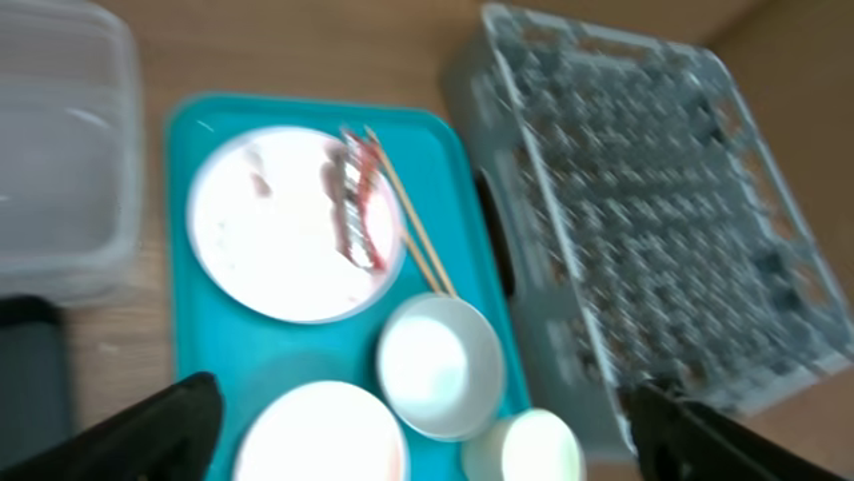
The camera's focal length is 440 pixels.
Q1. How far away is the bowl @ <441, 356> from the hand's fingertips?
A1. ~0.331 m

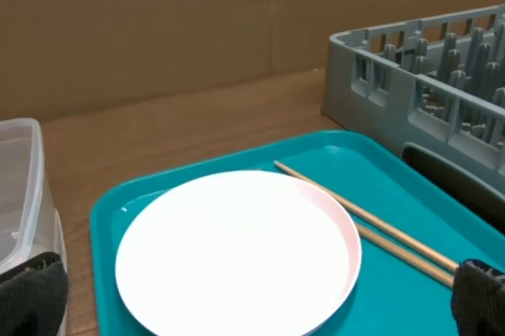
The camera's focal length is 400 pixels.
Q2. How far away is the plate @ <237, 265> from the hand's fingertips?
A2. ~0.229 m

